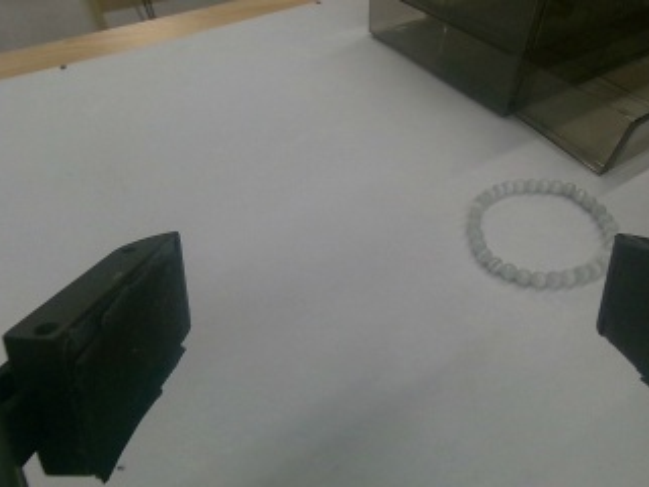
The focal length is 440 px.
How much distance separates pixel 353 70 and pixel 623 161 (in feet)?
0.550

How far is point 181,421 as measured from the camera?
13.7cm

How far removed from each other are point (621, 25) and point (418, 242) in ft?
0.649

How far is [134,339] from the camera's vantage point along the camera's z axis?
73 millimetres

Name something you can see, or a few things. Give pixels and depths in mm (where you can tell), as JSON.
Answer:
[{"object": "bead bracelet", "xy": [542, 232]}, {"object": "table", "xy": [252, 173], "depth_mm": 218}]

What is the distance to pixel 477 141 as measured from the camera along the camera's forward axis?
0.230 m

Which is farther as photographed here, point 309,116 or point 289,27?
point 289,27

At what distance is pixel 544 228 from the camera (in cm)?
18.6

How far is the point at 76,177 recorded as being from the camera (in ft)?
0.729

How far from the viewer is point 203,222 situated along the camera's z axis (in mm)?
196

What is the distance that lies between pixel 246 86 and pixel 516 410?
0.773 ft

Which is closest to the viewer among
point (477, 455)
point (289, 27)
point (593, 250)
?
point (477, 455)

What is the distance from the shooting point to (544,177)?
8.20 inches

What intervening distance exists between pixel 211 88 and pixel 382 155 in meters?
0.125

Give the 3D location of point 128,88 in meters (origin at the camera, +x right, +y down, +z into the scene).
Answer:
(-0.123, -0.098, 0.282)

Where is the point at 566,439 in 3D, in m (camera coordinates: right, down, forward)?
(0.072, 0.058, 0.126)

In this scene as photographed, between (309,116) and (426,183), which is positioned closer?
(426,183)

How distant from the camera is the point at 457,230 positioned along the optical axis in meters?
0.186
